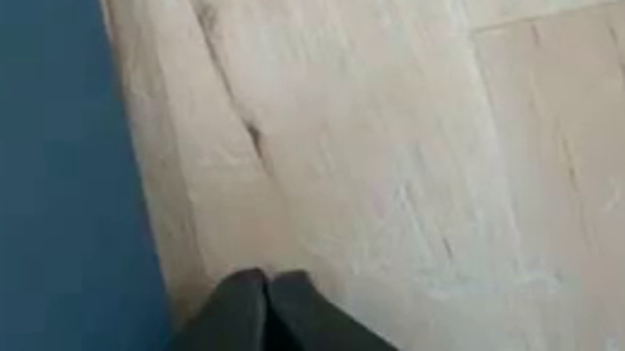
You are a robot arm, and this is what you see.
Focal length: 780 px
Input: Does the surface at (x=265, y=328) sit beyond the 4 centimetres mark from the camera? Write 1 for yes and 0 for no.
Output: 1
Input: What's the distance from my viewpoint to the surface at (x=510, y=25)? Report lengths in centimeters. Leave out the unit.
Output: 11.0
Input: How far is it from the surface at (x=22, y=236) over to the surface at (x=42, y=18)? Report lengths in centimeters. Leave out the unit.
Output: 3.0
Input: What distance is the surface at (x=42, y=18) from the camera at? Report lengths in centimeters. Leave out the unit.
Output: 10.4
